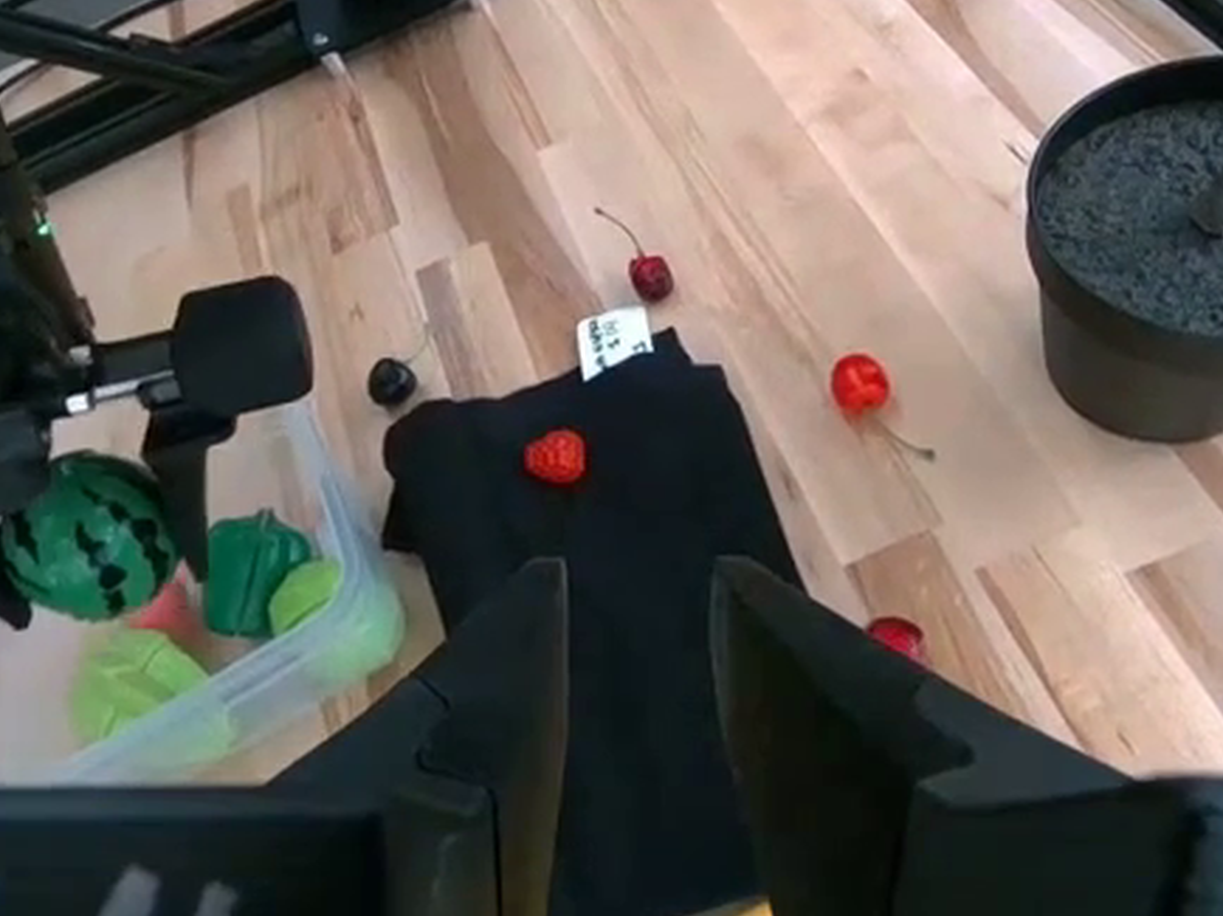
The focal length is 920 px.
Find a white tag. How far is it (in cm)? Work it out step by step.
Location: (612, 333)
Edge pixels: (581, 351), (648, 329)
Size in pixels = sqrt((648 - 581)^2 + (351 - 329)^2) = 71 px
Real size: about 3.4 cm
Distance from the camera = focal length * real size / size in pixels = 920 * 3.4 / 71 = 44.1 cm
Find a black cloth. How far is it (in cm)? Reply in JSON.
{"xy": [669, 503], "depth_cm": 39.1}
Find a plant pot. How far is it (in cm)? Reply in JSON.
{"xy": [1162, 381], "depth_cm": 30.5}
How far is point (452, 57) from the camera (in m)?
0.598
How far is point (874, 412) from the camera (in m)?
0.396
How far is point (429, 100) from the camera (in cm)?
58.2
